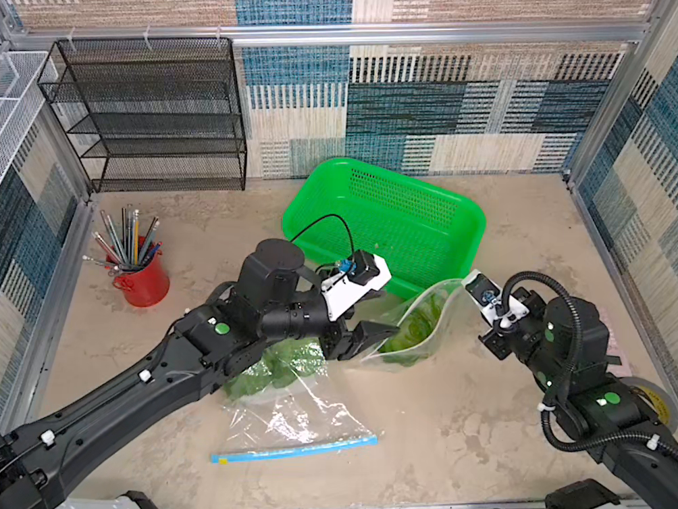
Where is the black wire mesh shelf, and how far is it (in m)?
(139, 114), 1.114 m
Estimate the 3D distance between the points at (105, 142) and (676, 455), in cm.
111.5
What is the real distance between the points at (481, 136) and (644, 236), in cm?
39.2
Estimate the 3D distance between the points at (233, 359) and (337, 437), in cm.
34.7
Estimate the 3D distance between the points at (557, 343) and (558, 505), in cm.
24.3
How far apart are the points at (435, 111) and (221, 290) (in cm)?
73.3
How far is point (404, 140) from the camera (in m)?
1.190
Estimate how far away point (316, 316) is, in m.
0.622
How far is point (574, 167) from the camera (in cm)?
122.8
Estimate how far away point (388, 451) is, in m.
0.848
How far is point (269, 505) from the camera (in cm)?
79.4
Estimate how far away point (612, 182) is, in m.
1.124
